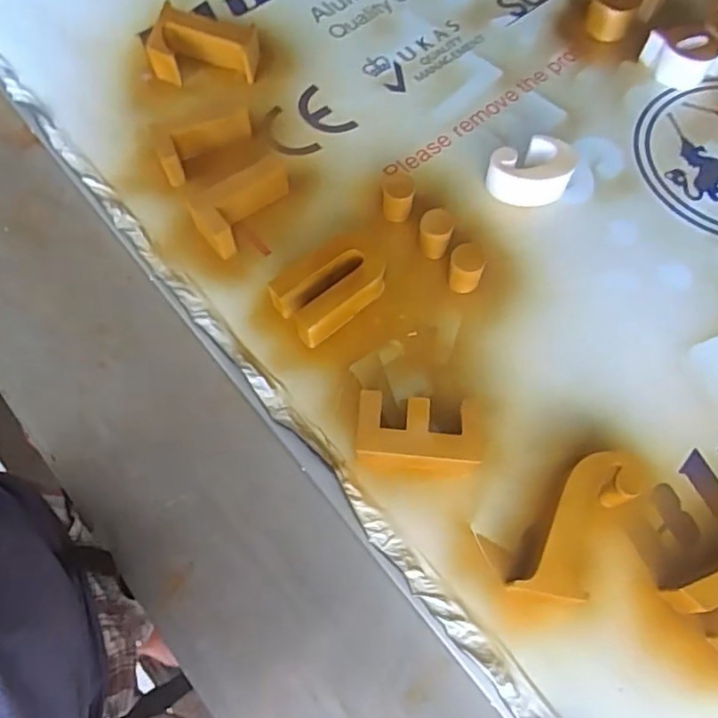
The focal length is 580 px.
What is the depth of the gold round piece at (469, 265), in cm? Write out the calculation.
Endpoints: (466, 242), (466, 293)
Actual size ≈ 5.2 cm
Apparent size = 293 - 242 = 51 px
Distance from the camera = focal length · actual size / apparent size = 580 · 5.2 / 51 = 59.1 cm
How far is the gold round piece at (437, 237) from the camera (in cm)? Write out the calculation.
Endpoints: (436, 208), (436, 260)
Actual size ≈ 5.4 cm
Apparent size = 260 - 208 = 52 px
Distance from the camera = focal length · actual size / apparent size = 580 · 5.4 / 52 = 60.2 cm
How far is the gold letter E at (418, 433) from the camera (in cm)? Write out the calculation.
Endpoints: (357, 427), (483, 442)
Actual size ≈ 11.5 cm
Apparent size = √((483 - 357)² + (442 - 427)²) = 127 px
Distance from the camera = focal length · actual size / apparent size = 580 · 11.5 / 127 = 52.5 cm
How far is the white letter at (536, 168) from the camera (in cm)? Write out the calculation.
Endpoints: (487, 170), (575, 170)
Actual size ≈ 9.9 cm
Apparent size = 575 - 487 = 88 px
Distance from the camera = focal length · actual size / apparent size = 580 · 9.9 / 88 = 65.2 cm
